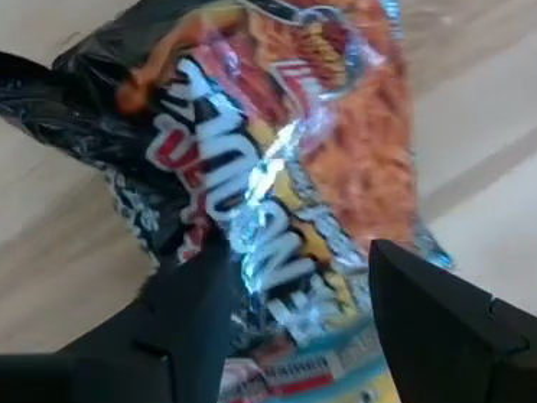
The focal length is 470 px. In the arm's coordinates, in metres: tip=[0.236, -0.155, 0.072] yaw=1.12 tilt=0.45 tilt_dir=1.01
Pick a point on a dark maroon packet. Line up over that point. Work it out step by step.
Dark maroon packet: at (267, 133)
Going straight down, the gripper lands at: (283, 245)
Offset right in the image ≈ -0.002 m
Offset up in the image ≈ 0.028 m
Image right, in the arm's axes = (cos(yaw), sin(yaw)) = (cos(1.12), sin(1.12)) = (0.436, 0.900)
Image up, in the arm's axes = (-sin(yaw), cos(yaw)) = (-0.900, 0.436)
Move = offset right · image right + offset up · image up = -0.002 · (0.436, 0.900) + 0.028 · (-0.900, 0.436) = (-0.026, 0.010) m
Target = tip + move = (0.236, -0.155) + (-0.026, 0.010) = (0.210, -0.145) m
Length of the move = √((-0.026)² + 0.010²) = 0.028 m
Lined up before moving (within 0.02 m)? 0.028 ≥ 0.02, so no
